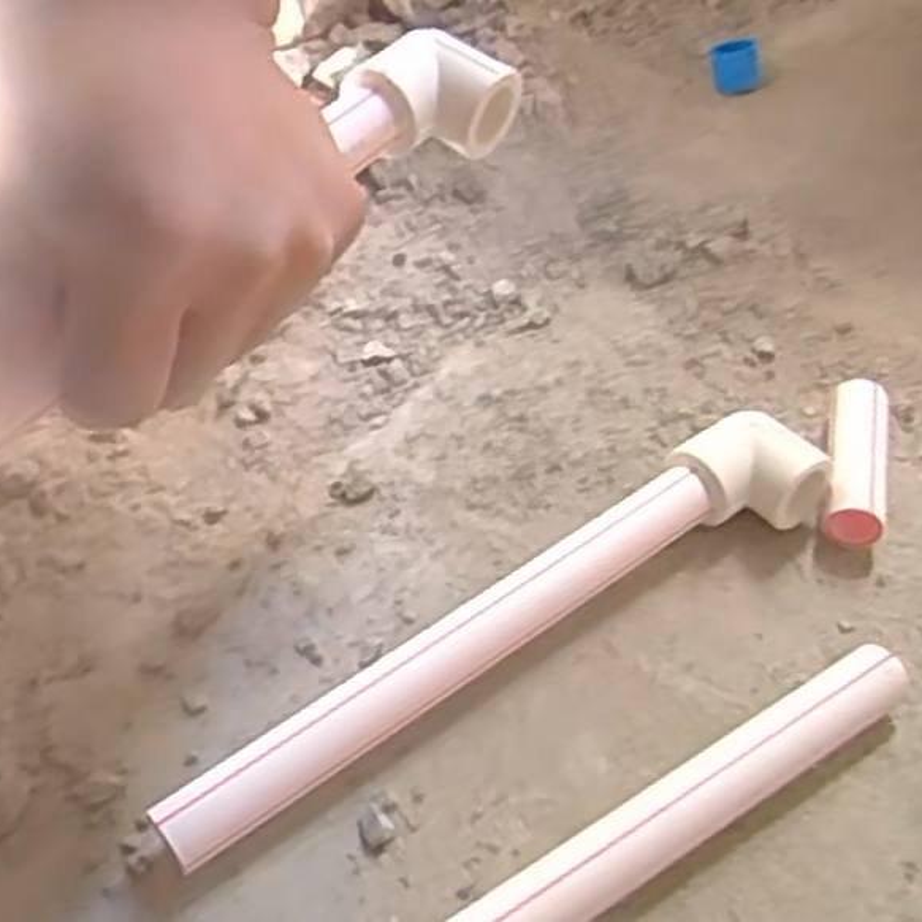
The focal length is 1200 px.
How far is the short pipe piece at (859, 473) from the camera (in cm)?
43.0
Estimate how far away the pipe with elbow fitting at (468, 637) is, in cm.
37.5
